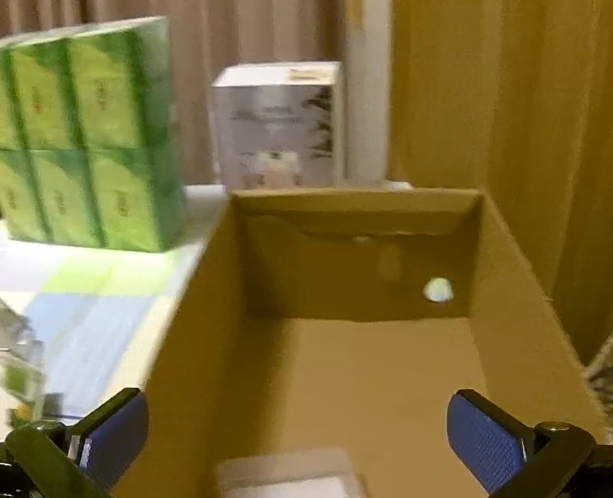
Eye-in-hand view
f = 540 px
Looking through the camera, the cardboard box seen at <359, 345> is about 469 mm away.
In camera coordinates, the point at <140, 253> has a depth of 623 mm.
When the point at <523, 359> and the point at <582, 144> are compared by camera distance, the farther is the point at <582, 144>.
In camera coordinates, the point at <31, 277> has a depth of 581 mm.
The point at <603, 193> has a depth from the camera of 788 mm.
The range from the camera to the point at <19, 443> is 80 mm.
